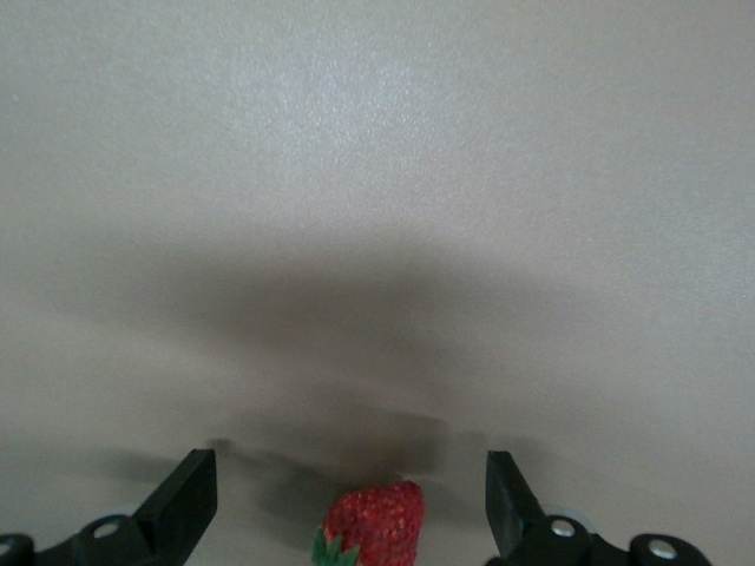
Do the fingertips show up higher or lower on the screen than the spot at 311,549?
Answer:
higher
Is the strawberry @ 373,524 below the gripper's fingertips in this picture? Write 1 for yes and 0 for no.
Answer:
1
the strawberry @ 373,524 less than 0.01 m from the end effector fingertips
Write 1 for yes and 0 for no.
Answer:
0
